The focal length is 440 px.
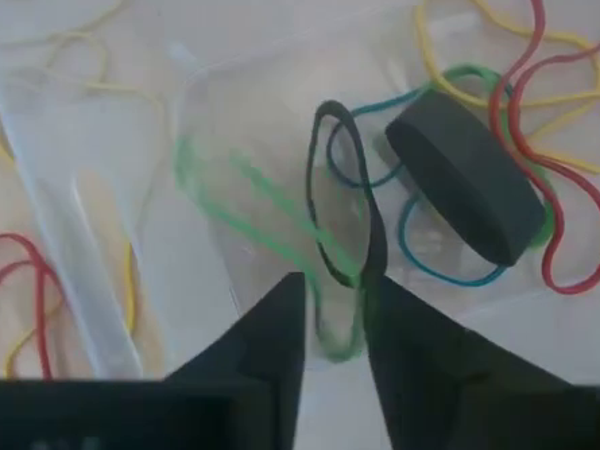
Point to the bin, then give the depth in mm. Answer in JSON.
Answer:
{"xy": [65, 186], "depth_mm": 166}

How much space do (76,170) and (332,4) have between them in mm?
114

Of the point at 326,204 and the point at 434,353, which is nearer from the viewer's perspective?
the point at 434,353

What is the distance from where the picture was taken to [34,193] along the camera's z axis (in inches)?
6.54

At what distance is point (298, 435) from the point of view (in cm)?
17.0

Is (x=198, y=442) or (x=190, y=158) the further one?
(x=190, y=158)

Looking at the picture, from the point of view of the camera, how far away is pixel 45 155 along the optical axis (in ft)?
0.541

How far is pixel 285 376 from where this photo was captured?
6.9 cm

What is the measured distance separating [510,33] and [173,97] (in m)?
0.124

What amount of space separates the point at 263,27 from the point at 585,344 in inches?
6.61

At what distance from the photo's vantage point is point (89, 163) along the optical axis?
16.5 cm

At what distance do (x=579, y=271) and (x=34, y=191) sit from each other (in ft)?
0.676

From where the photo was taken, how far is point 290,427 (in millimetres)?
83

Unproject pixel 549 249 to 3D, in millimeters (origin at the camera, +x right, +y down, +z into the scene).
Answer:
(89, 9, 158)

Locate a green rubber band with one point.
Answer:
(254,205)

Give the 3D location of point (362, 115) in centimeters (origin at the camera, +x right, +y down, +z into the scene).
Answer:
(2.2, -4.0, 15.8)

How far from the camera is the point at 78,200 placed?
166 millimetres

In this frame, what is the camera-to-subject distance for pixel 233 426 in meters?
0.035

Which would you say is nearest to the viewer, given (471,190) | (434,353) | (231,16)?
(434,353)
